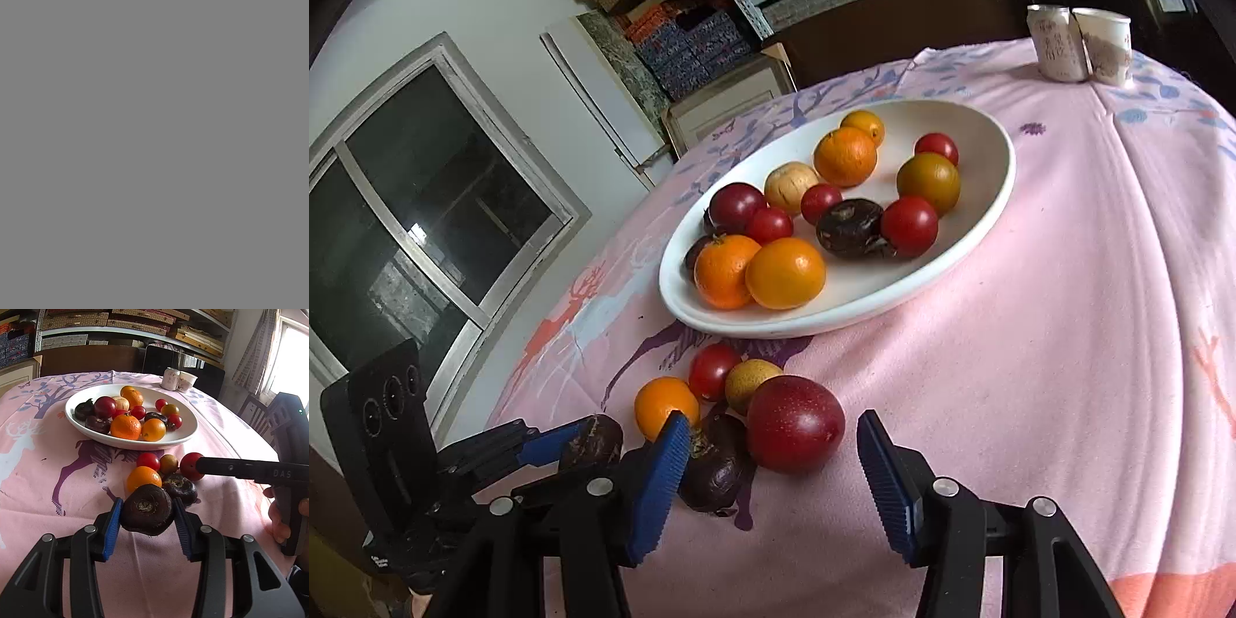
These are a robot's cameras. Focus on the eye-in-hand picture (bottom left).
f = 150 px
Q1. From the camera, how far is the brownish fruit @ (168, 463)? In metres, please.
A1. 0.19 m

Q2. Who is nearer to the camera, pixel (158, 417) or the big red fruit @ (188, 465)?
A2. the big red fruit @ (188, 465)

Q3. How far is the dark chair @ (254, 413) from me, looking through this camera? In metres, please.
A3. 0.80 m

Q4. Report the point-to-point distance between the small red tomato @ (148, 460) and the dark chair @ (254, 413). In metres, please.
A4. 1.00 m

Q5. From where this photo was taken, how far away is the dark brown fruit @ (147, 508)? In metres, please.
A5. 0.10 m

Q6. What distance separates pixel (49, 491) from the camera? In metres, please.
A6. 0.13 m

